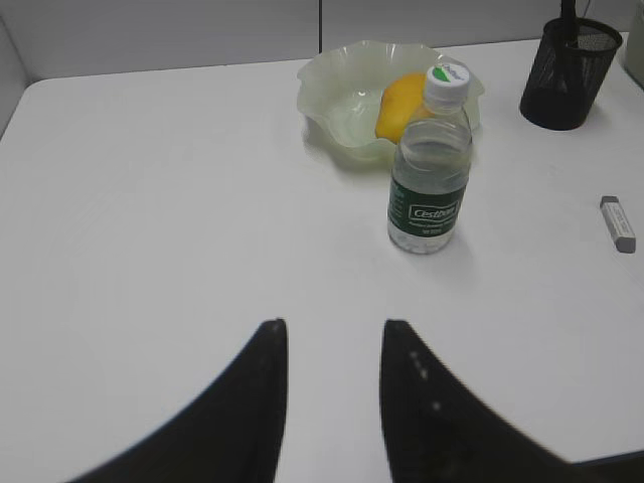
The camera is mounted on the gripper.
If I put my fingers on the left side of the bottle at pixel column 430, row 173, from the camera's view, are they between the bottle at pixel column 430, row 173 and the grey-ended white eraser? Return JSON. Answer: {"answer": "no"}
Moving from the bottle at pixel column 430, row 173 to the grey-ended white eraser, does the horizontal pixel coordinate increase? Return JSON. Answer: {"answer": "yes"}
